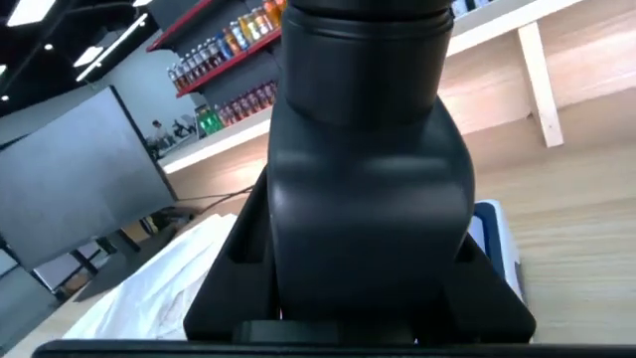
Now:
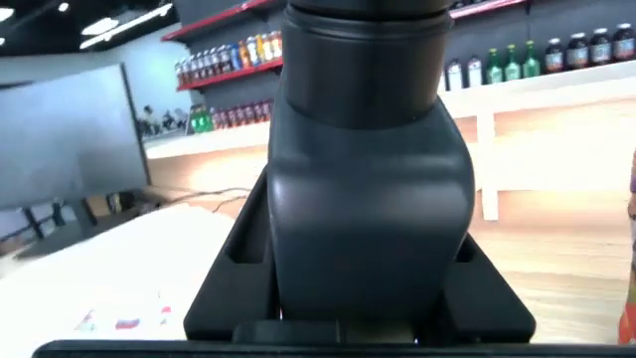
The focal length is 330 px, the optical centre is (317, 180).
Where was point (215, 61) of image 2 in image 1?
[205, 57]
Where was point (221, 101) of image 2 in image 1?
[222, 96]
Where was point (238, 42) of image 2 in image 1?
[221, 30]
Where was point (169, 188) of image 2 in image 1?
[196, 198]
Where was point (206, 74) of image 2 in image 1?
[200, 72]
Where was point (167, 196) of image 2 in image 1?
[197, 206]
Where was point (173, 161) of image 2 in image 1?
[192, 169]
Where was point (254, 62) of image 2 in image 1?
[243, 46]
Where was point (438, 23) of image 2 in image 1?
on the gripper
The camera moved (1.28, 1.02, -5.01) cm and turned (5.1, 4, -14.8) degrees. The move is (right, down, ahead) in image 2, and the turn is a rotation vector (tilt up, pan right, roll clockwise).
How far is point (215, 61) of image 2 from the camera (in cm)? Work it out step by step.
Match in image 1: (205, 57)
Lens distortion: small
With the camera's turn undone = (205, 57) rotated by (-5.1, -4, 14.8) degrees = (215, 60)
Shift in y = 60 - 61 = -1 px, too small to triangulate
Depth ~ 225.2 cm
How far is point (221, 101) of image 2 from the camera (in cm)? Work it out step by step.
Match in image 1: (222, 96)
Lens distortion: small
With the camera's turn undone = (222, 96) rotated by (-5.1, -4, 14.8) degrees = (220, 101)
Shift in x = 220 - 221 = -1 px, too small to triangulate
Depth ~ 244.7 cm
